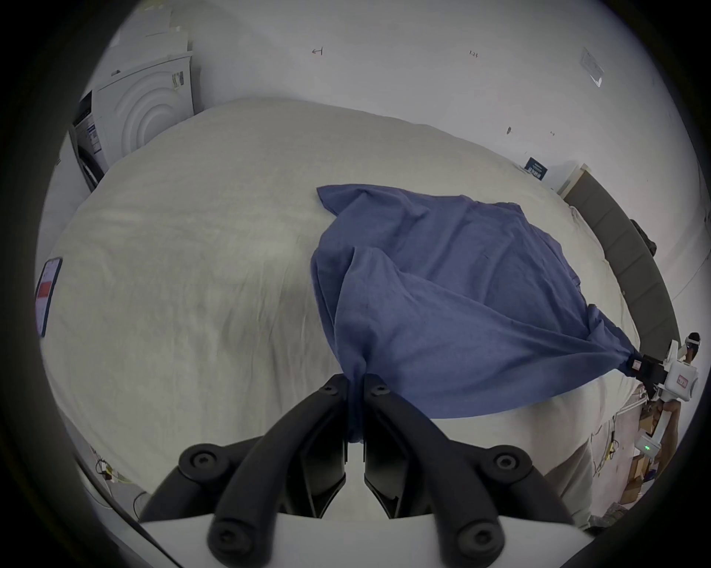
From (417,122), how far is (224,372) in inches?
44.33

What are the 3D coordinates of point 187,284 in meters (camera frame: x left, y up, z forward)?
(0.180, 0.000, 0.178)

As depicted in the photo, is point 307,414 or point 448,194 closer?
point 307,414

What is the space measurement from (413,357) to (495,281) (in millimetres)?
167

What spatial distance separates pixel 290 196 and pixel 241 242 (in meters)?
0.101

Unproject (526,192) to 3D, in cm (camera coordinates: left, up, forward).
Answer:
(-63.4, 34.4, 56.6)

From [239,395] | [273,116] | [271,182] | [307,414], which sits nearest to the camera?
[307,414]

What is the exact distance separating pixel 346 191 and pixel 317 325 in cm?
18.7

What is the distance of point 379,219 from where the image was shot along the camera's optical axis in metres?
0.238

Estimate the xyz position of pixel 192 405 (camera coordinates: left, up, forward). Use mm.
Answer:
(141, -105, 124)

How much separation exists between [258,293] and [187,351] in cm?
9.2

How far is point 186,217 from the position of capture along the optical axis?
0.720ft

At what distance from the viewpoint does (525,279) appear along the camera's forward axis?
240mm

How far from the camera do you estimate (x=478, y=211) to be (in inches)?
11.66

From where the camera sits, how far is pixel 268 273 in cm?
20.5

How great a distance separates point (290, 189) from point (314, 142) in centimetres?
19.6

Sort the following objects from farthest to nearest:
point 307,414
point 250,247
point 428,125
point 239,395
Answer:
point 428,125, point 250,247, point 239,395, point 307,414

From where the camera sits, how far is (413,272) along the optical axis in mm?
213

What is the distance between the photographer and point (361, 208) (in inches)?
9.75

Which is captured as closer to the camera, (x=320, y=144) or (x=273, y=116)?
(x=320, y=144)

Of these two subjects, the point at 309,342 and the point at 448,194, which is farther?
the point at 448,194

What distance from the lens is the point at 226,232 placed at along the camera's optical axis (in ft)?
0.720

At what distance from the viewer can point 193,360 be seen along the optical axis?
145 mm
